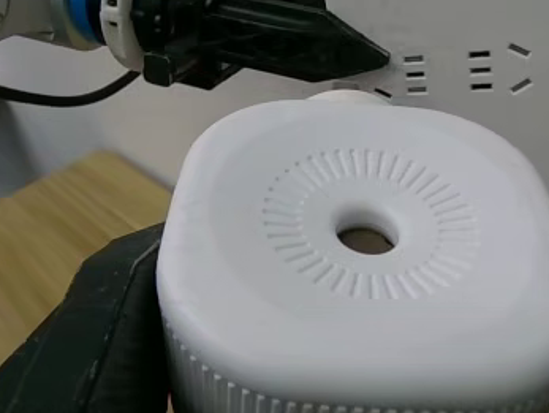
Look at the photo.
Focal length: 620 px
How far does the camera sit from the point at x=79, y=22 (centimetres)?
Around 28.2 centimetres.
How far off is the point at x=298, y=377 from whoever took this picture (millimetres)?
Estimated at 66 millimetres.
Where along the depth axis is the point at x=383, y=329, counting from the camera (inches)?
The camera is 2.7 inches from the point at x=383, y=329.
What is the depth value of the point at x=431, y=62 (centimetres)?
The depth is 23.7 centimetres.
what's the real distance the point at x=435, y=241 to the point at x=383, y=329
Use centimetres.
Roughly 1.8 centimetres.
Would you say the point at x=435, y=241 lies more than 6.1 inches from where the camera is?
no
